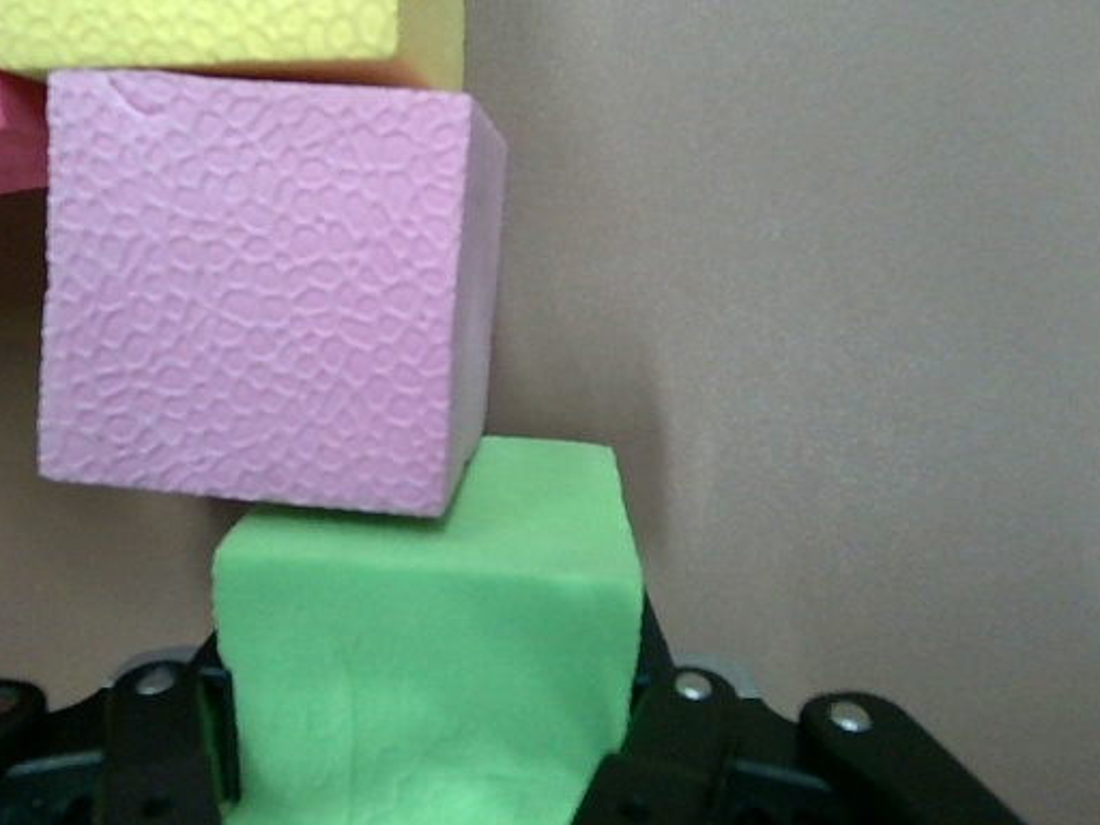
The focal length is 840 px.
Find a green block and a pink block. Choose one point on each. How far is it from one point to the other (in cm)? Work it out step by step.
Green block: at (432, 669), depth ≈ 11.5 cm
Pink block: at (273, 250), depth ≈ 11.8 cm
Gap across the image ≈ 6.2 cm
Depth gap = 11.8 − 11.5 = 0.3 cm
Total distance = √(gap across the image² + depth gap²) = √(6.2² + 0.3²) = 6.2 cm
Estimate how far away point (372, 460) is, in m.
0.12
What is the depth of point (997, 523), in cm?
17.0
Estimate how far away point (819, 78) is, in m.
0.17
